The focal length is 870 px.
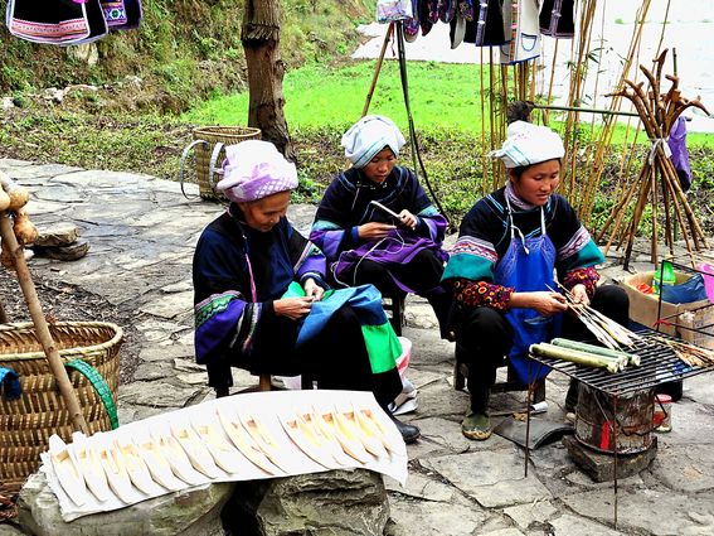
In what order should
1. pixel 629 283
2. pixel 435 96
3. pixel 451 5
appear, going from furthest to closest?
pixel 435 96 > pixel 451 5 > pixel 629 283

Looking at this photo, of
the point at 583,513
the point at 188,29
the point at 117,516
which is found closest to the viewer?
the point at 117,516

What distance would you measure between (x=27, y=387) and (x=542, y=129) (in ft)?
8.13

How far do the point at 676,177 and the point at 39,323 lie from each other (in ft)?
15.8

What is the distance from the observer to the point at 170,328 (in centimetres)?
569

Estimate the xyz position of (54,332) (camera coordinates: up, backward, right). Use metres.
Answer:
(-0.28, -3.79, -1.33)

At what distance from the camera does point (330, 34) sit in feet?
77.5

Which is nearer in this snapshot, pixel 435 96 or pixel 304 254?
pixel 304 254

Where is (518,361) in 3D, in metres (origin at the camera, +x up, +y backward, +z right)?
(-0.45, -4.18, 0.77)

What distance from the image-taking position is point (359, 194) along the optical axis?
4.96 m

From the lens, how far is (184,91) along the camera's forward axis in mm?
17362

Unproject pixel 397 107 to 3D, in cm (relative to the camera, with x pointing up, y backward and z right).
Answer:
(270, -1467, 68)

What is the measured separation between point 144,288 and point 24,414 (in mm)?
3205

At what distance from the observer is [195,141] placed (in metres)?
8.62

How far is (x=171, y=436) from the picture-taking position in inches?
125

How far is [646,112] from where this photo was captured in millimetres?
6139

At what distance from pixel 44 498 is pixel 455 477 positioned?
1.73m

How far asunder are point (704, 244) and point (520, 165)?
2.97 meters

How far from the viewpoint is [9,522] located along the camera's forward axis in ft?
11.0

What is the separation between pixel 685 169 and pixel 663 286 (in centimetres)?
189

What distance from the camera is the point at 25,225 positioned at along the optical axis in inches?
124

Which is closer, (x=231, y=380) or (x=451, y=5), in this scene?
(x=231, y=380)

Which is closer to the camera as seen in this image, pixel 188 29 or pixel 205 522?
pixel 205 522
